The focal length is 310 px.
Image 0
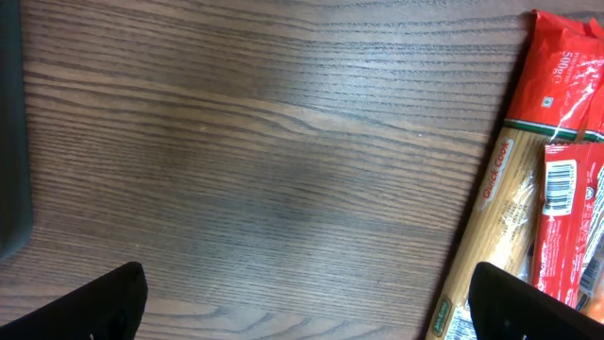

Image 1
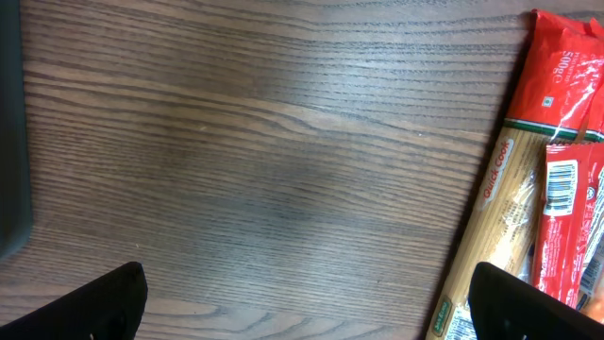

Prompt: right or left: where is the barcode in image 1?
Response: right

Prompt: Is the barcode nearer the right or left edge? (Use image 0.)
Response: right

